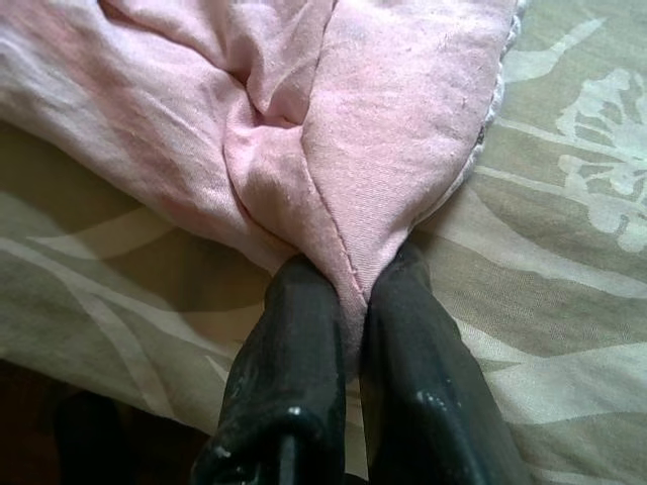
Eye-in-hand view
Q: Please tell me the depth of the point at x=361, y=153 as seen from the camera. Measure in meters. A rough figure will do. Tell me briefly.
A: Seen from the camera, the point at x=361, y=153 lies at a depth of 0.08 m.
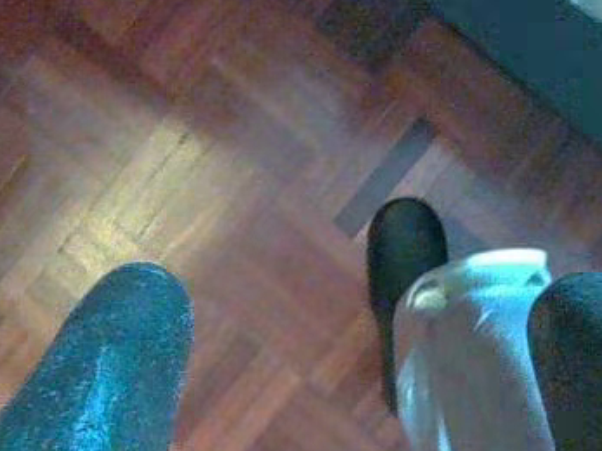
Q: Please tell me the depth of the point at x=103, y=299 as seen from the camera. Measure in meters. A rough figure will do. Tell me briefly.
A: Seen from the camera, the point at x=103, y=299 lies at a depth of 0.08 m.
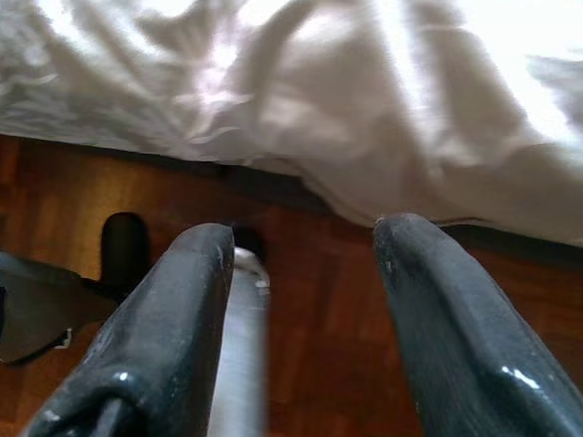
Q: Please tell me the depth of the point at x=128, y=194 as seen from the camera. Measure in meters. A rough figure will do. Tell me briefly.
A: Seen from the camera, the point at x=128, y=194 lies at a depth of 0.66 m.
